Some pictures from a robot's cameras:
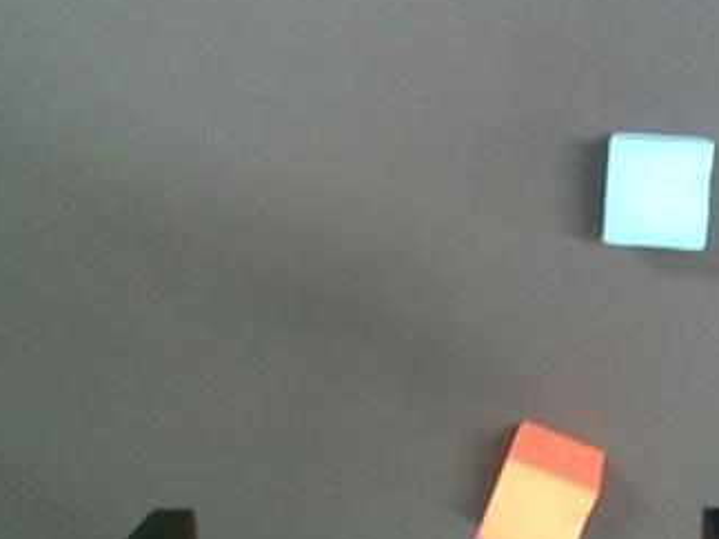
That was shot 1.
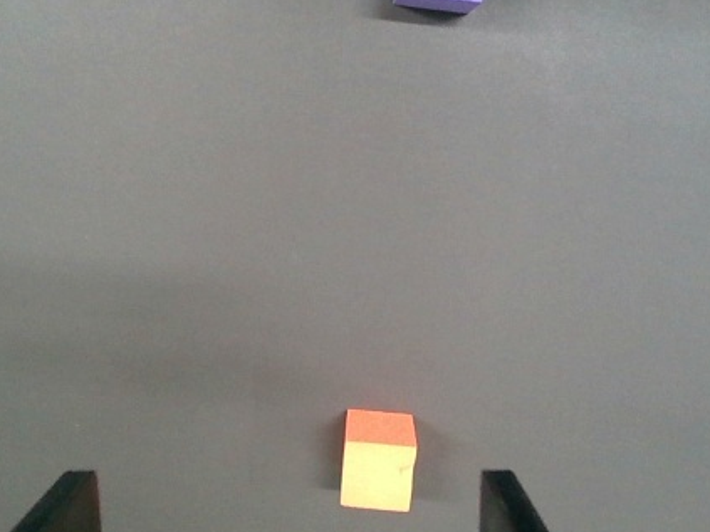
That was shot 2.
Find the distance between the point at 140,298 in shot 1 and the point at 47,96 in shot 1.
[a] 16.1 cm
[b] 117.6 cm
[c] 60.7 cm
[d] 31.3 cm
[a]
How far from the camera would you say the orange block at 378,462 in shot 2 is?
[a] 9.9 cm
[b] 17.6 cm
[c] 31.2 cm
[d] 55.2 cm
[d]
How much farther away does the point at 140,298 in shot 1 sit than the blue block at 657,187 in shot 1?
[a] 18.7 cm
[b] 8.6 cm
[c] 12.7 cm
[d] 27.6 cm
[a]
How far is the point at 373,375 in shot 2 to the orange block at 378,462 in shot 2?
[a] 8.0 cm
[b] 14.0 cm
[a]
